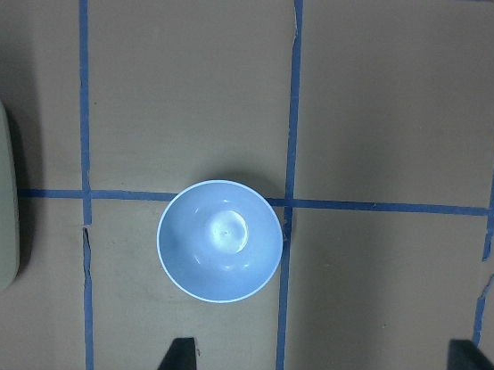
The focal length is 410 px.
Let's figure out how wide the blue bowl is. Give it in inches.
5.3 in.
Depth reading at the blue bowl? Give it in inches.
19.2 in.
